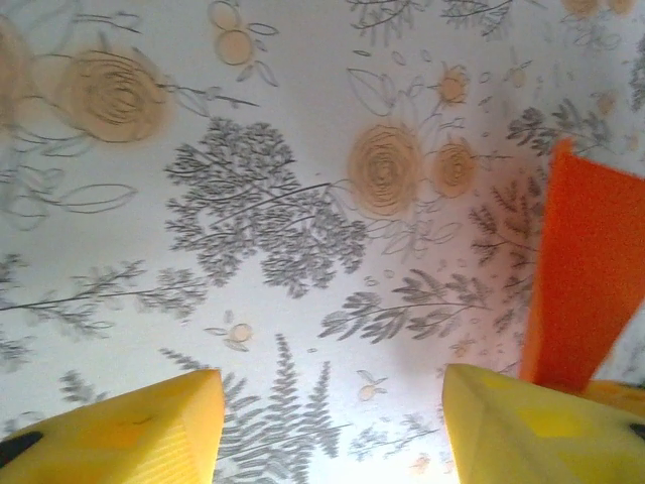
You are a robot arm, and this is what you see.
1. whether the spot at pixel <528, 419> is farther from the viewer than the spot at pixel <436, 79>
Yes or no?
No.
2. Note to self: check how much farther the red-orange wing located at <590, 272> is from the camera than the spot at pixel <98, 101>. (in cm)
Approx. 4.7 cm.
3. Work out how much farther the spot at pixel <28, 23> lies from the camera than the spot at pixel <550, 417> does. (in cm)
Approx. 3.5 cm.
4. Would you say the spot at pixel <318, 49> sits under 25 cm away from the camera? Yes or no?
Yes.
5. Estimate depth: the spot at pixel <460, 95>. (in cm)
Approx. 18.7 cm.
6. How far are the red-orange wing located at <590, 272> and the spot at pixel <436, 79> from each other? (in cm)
Approx. 10.7 cm.
